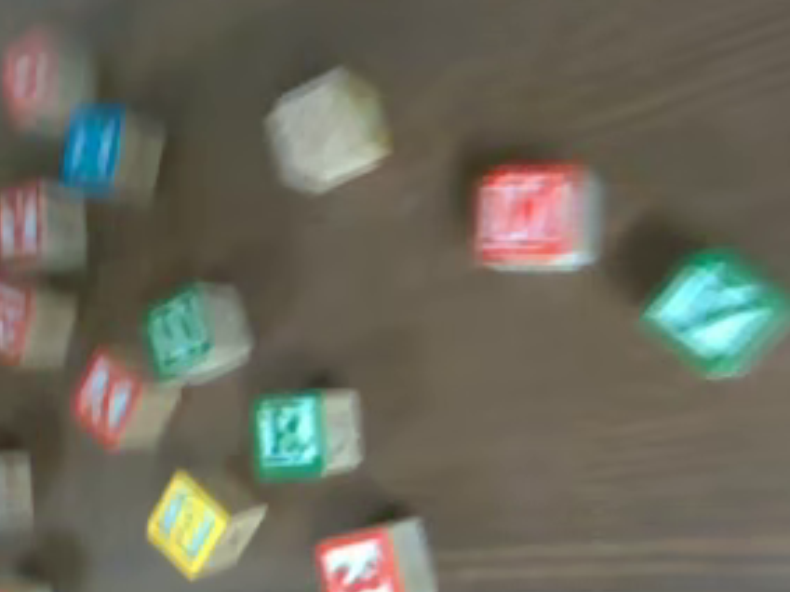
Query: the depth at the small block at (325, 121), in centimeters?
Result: 34.5 cm.
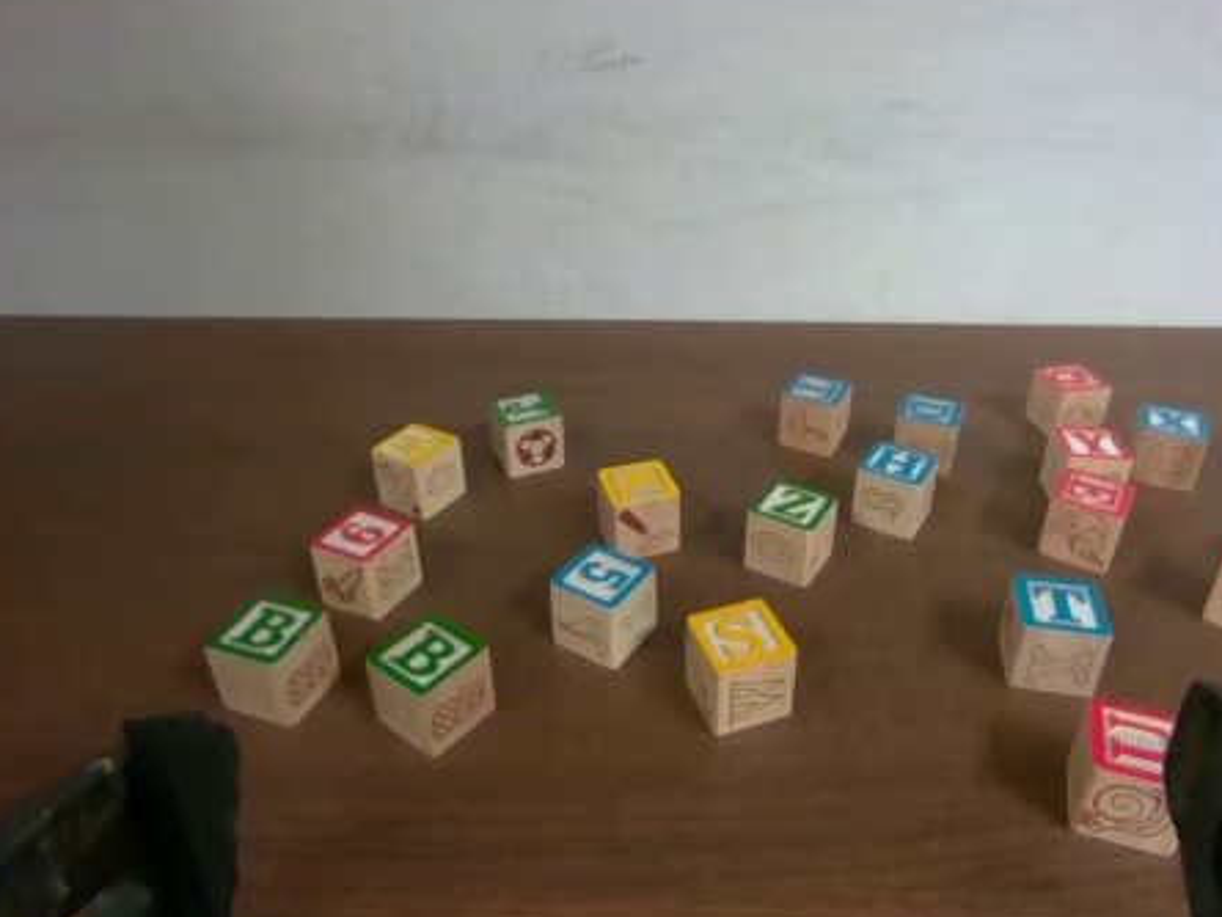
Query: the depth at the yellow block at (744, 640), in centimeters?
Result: 30.6 cm.
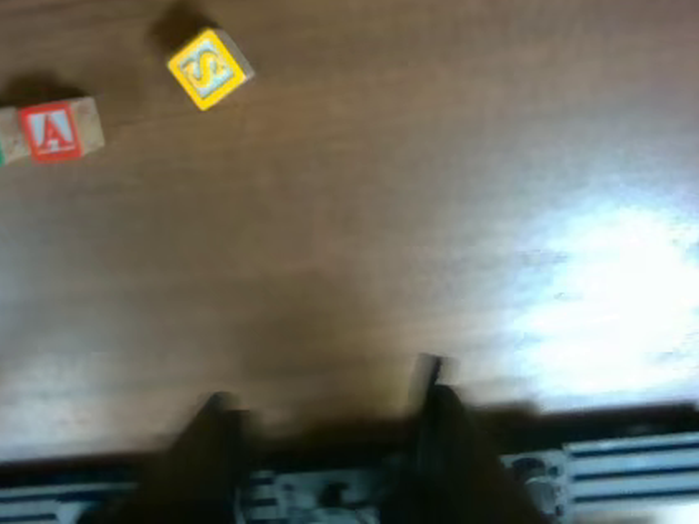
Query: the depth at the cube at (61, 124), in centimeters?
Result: 28.9 cm.
